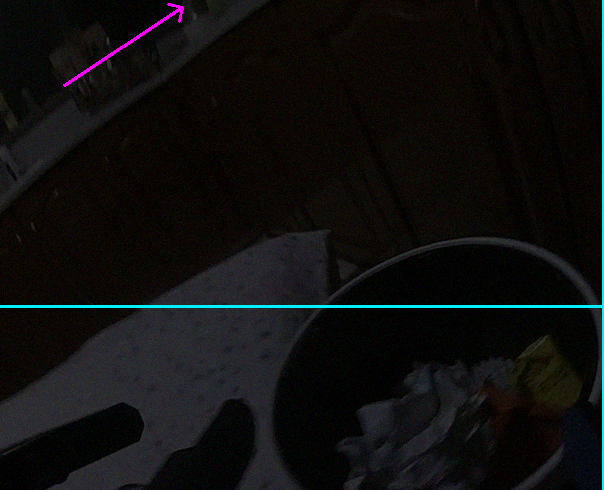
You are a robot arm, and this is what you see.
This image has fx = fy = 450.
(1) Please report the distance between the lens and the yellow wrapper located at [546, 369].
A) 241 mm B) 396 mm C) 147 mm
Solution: A) 241 mm
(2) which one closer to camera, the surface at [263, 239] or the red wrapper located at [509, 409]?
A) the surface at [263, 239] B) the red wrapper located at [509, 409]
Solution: B) the red wrapper located at [509, 409]
